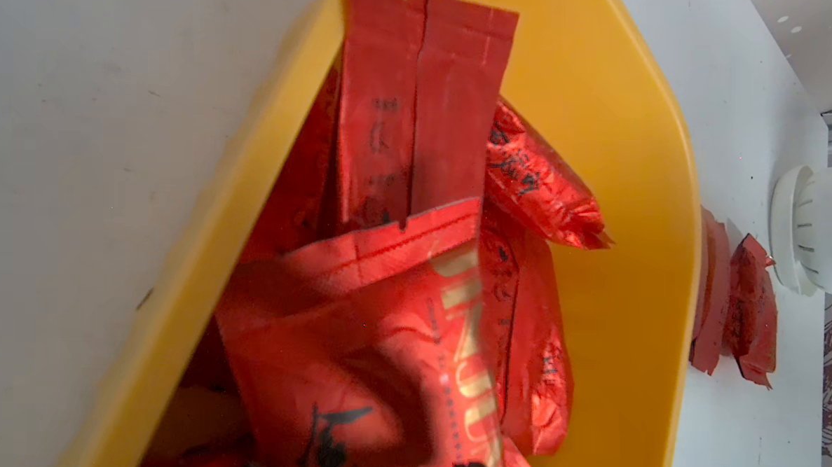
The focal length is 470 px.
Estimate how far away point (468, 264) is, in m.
0.09
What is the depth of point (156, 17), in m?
0.13
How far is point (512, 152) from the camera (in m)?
0.13
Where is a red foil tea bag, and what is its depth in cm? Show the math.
Location: (537, 190)
Endpoints: (511, 215), (564, 162)
Apparent size = √((564 − 511)² + (215 − 162)²) = 75 px
Physical size ≈ 2.1 cm
Depth = focal length × physical size / apparent size = 470 × 2.1 / 75 = 13.2 cm
